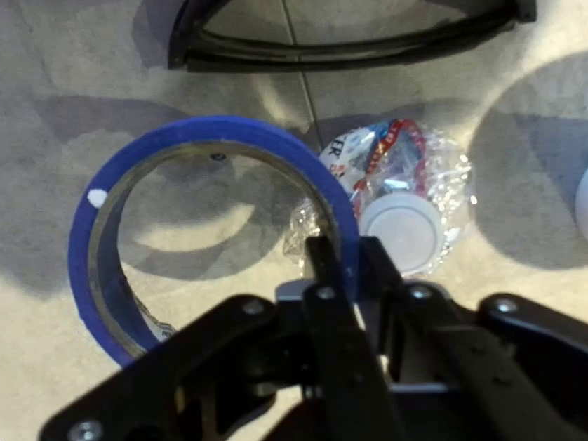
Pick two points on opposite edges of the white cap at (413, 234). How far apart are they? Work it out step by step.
Physical span ≈ 2.8 cm
Edge pixels: (376, 199), (436, 257)
Span in pixels = √((436 - 376)² + (257 - 199)²) = 83 px
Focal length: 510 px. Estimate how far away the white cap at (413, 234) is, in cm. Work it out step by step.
Depth = focal length · physical span / span in pixels = 510 · 2.8 / 83 = 17.2 cm
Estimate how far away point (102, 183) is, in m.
0.161
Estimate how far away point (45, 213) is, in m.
0.240
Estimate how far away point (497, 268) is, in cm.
23.7
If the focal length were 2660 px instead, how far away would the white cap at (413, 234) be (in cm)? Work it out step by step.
Depth = focal length · physical span / span in pixels = 2660 · 2.8 / 83 = 89.7 cm
